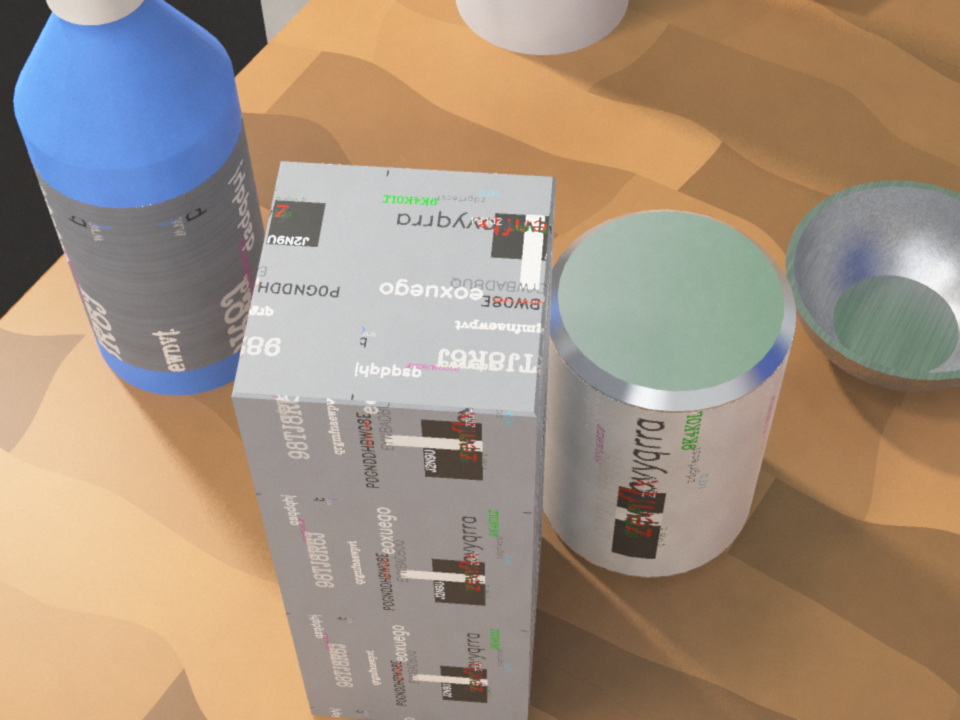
[INFO] the bowl @ (882, 283) camera range: 61 centimetres
[INFO] spatial distance the can @ (661, 388) to the spot at (335, 481): 11 centimetres
[INFO] the box @ (403, 432) distance from the bowl @ (882, 283): 29 centimetres
[INFO] the can @ (661, 388) camera distance: 45 centimetres
[INFO] camera range to the spot at (17, 8): 91 centimetres
[INFO] the box @ (403, 432) camera range: 37 centimetres
[INFO] distant one of the spot at (141, 183), the spot at (561, 246): the spot at (561, 246)
